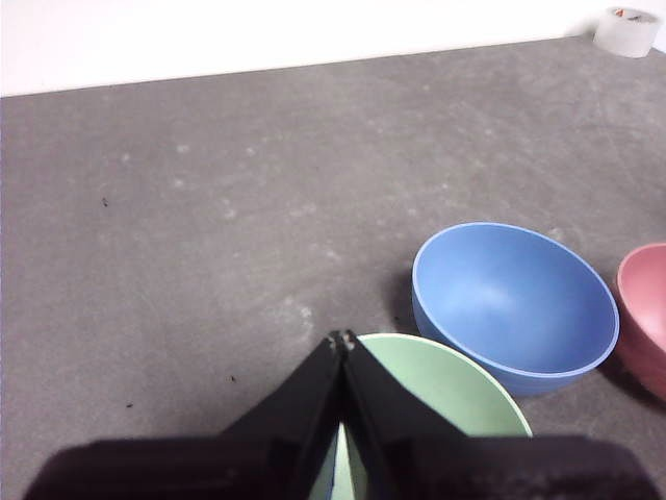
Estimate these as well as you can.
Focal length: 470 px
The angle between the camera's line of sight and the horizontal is 44 degrees.
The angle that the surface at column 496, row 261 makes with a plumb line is 19 degrees.
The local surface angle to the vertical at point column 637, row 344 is 10 degrees.
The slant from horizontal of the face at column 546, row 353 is 48 degrees.
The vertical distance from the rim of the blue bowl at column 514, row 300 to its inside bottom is 7.2 centimeters.
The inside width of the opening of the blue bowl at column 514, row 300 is 14.6 centimeters.
